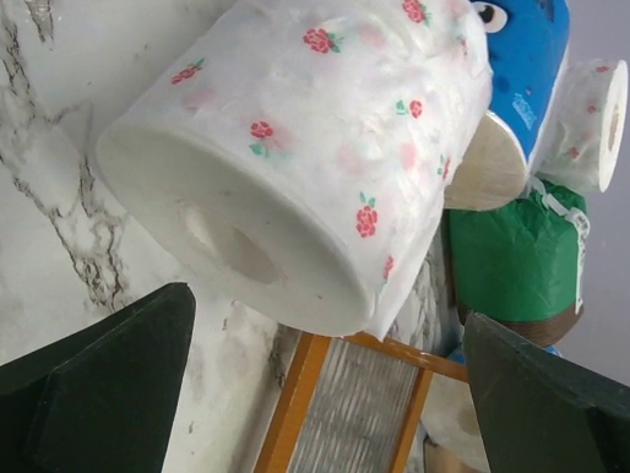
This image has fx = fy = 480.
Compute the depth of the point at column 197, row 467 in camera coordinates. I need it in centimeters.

It's about 24.4 centimeters away.

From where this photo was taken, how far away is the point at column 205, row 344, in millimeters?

Its depth is about 238 millimeters.

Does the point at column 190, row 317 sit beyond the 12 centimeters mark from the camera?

Yes

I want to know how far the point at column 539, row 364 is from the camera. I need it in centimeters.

9.4 centimeters from the camera.

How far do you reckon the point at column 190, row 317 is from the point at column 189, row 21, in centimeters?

Looks like 12.8 centimeters.

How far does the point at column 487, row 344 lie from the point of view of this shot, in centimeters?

About 11.8 centimeters.

